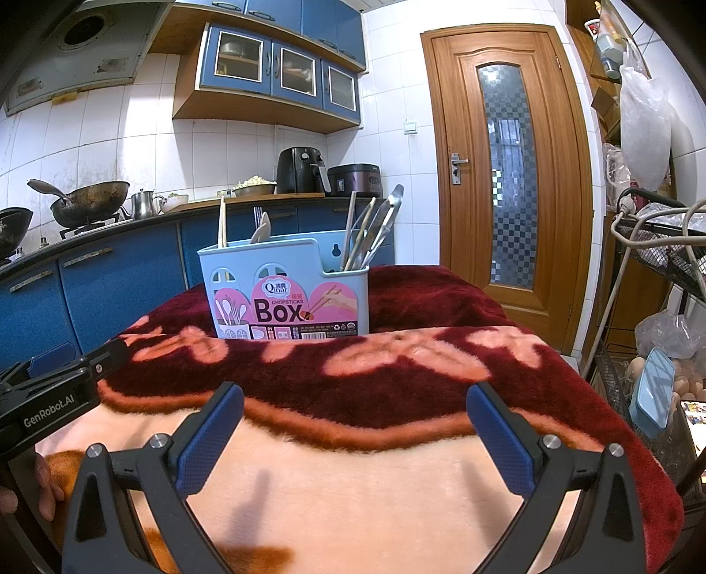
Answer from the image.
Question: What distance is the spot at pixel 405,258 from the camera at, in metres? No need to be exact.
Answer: The camera is 1.63 metres from the spot at pixel 405,258.

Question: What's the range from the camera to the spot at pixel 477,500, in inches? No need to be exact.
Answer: Depth: 4 inches.

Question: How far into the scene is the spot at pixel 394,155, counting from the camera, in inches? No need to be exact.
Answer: About 57 inches.

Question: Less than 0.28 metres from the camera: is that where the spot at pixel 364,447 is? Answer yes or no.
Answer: yes

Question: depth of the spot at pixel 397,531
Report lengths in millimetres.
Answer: Close to 88 millimetres.

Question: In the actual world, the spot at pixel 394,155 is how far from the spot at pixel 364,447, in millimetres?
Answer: I'd say 1649 millimetres.

